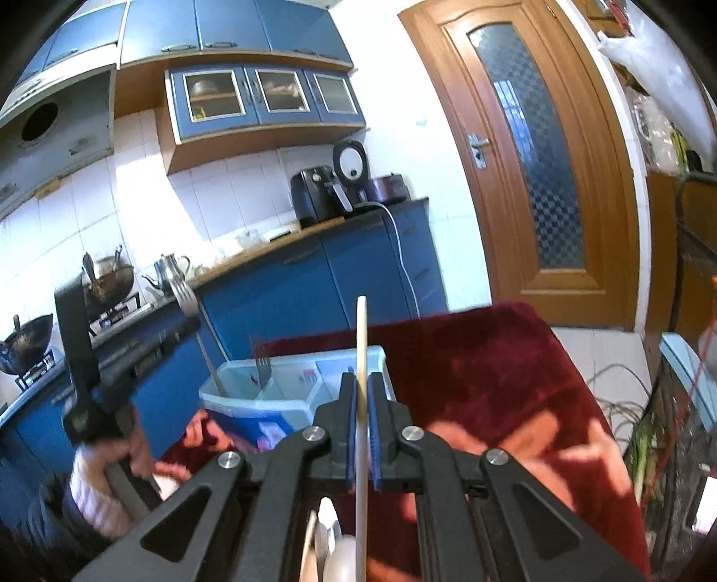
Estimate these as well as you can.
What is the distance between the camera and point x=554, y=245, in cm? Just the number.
105.6
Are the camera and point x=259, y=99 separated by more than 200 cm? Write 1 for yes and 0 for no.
0
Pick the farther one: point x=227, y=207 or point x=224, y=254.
point x=227, y=207
